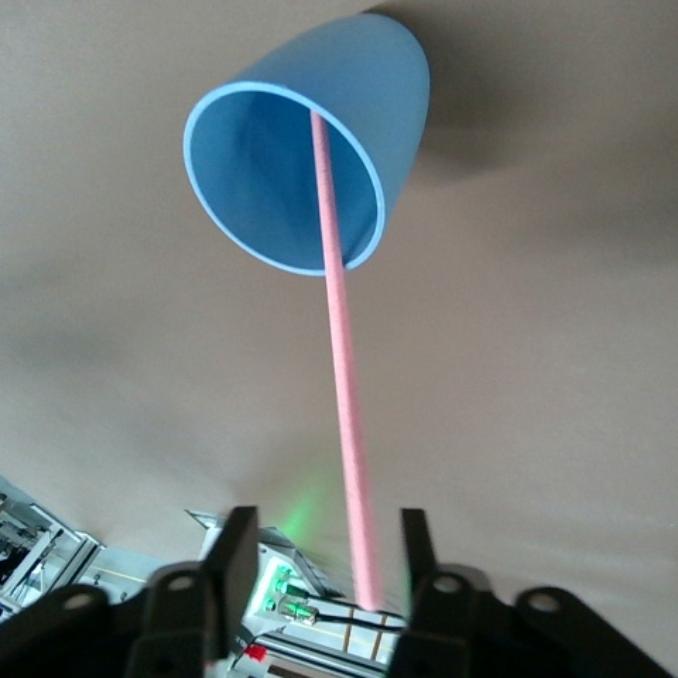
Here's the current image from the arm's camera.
How far forward of the tool tip is the blue cup at pixel column 356, row 69, along the tool axis? Reply in plain English.
Answer:
Close to 4.1 cm.
Relative to the gripper, how far over to the left or right is the blue cup at pixel column 356, row 69? Reply in plain English.
Answer:
I'd say 0.7 cm to the right.
